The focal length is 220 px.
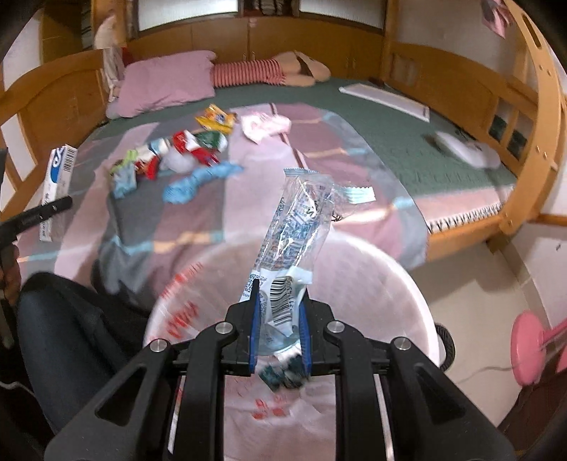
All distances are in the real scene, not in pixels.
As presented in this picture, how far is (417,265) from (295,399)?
334 millimetres

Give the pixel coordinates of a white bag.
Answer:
(397, 284)

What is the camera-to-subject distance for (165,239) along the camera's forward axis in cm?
29.8

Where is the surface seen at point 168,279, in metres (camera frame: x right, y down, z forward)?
(-0.164, 0.070, 0.276)

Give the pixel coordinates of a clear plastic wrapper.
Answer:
(296, 231)

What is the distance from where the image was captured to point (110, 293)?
250 mm

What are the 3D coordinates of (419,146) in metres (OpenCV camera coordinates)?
(0.440, -0.271, 0.572)

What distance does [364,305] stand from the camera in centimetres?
25.4

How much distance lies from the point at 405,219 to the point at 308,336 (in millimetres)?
345

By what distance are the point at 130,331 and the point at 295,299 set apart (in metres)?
0.270

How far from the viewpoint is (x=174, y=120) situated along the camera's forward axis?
644mm

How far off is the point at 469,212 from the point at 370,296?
406 mm

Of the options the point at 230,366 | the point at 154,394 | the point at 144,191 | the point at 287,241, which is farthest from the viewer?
the point at 144,191

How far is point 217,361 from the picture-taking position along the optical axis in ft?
0.197

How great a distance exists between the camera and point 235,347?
70 mm

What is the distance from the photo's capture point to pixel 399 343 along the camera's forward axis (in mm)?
64

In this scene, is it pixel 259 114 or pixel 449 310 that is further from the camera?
pixel 449 310

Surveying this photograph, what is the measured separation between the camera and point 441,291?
2.085ft

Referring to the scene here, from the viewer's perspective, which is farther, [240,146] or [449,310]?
[449,310]
